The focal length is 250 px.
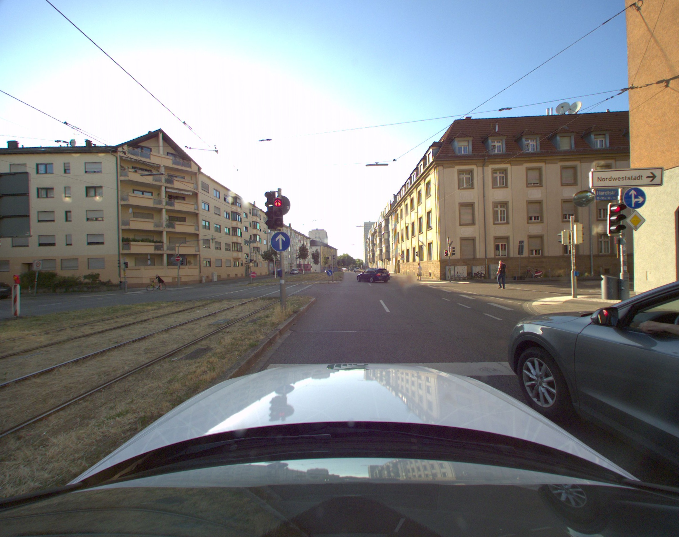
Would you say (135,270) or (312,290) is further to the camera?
(135,270)

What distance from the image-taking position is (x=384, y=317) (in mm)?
7654

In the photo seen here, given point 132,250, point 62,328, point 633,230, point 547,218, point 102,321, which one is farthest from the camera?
point 132,250

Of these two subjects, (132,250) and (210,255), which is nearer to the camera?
(132,250)

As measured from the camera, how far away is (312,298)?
11.6 m

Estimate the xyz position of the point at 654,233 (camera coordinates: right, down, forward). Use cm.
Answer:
(963, -102, 789)

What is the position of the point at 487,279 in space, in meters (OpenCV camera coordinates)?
(13.12, 1.17, 23.23)

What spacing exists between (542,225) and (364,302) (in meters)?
23.7

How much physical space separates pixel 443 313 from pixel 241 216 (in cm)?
4916

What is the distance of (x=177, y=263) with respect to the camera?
3241 centimetres

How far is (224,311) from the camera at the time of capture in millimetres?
9151

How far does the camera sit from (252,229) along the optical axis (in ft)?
181

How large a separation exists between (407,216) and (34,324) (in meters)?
36.4

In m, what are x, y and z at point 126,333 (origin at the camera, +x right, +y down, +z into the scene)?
(-5.30, 1.60, 6.19)

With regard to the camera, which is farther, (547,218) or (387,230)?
(387,230)

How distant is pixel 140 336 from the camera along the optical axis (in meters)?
5.89

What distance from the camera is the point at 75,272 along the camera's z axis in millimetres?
29565

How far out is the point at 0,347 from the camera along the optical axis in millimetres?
5243

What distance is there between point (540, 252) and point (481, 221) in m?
6.70

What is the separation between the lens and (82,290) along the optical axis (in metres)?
25.9

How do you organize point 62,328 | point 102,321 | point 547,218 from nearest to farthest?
point 62,328 < point 102,321 < point 547,218

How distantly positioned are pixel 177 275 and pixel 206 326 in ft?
101

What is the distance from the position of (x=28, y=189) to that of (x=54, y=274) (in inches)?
1172
